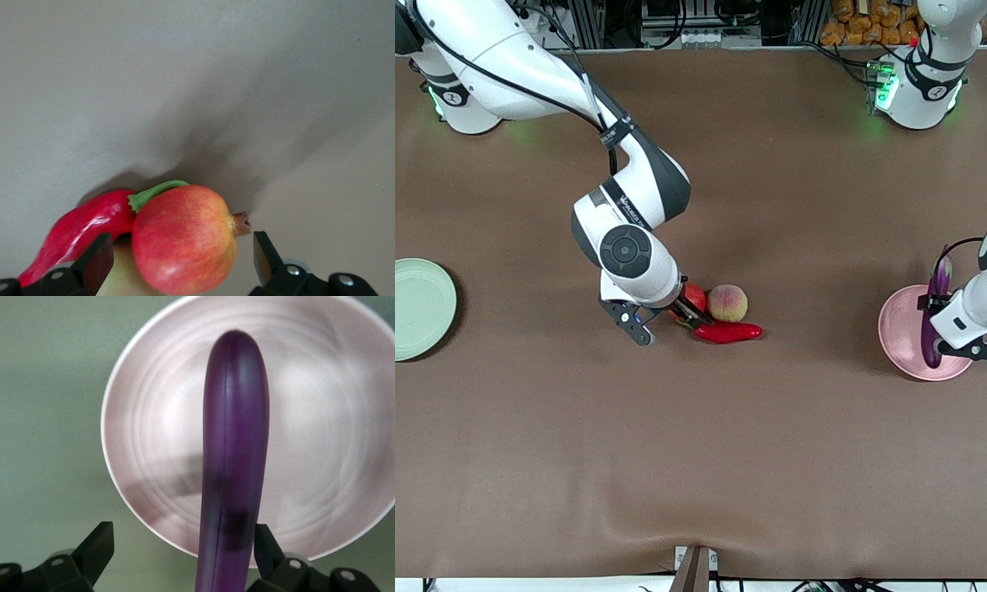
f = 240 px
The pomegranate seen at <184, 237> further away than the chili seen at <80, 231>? No
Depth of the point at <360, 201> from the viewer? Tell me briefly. Somewhere near 21.3 cm.
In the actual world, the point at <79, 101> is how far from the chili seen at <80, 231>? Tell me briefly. 9.9 cm
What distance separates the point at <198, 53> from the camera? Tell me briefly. Depth: 17.4 cm.
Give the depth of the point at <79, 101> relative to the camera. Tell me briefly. The camera is 18.3 cm from the point at <79, 101>.
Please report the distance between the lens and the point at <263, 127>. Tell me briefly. About 19.1 cm.
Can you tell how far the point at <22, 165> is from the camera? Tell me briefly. Close to 19.9 cm.
